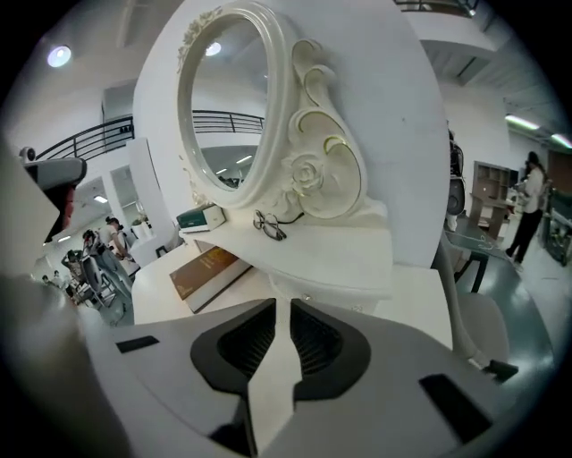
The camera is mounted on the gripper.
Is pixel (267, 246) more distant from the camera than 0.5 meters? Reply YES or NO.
NO
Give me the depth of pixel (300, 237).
0.229 meters or so.
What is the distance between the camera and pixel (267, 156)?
I'd say 0.233 meters.
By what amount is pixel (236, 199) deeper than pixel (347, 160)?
My estimate is 0.182 meters.
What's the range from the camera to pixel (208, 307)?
Pixel (208, 307) sits about 0.232 meters away.
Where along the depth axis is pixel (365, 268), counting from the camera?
Its depth is about 0.130 meters.
